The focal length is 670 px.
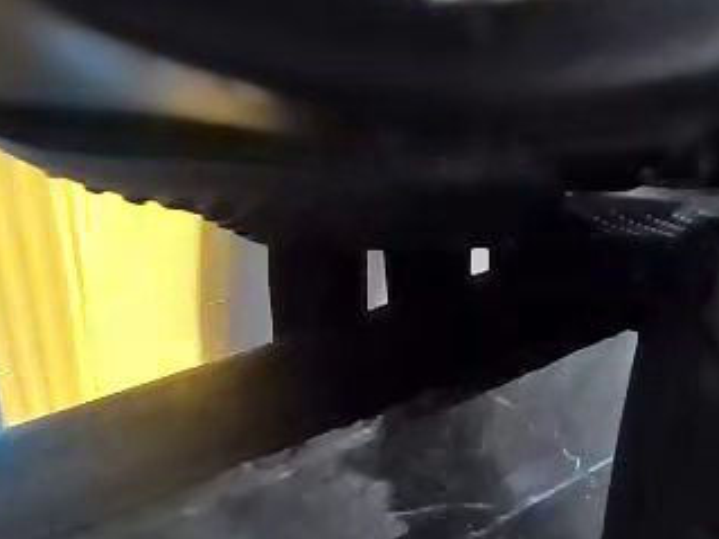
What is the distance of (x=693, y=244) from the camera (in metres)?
0.057

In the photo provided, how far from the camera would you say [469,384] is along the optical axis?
81 mm

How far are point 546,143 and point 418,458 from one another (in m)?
0.043

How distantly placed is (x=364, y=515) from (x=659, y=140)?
0.053 meters

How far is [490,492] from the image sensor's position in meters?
0.085

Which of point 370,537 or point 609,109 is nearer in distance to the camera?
point 609,109

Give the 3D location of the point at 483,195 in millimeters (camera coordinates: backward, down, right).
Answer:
(-61, -7, 11)

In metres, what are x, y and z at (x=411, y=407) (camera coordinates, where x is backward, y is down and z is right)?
(-0.079, 0.016, 0.006)

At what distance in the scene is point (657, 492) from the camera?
0.198ft

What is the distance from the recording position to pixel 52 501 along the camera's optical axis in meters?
0.072

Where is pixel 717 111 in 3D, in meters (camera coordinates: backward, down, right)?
(-0.047, -0.011, 0.026)

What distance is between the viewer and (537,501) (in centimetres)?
8.8

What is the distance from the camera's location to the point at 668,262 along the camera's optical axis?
6.2 cm

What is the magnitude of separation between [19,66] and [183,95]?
0.039ft

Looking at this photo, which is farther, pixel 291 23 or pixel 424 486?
pixel 424 486

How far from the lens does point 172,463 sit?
0.075 meters

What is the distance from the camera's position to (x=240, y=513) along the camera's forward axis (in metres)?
0.072

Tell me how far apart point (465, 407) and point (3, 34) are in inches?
2.17

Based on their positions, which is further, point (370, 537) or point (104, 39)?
point (370, 537)

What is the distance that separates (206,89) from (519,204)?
0.028m
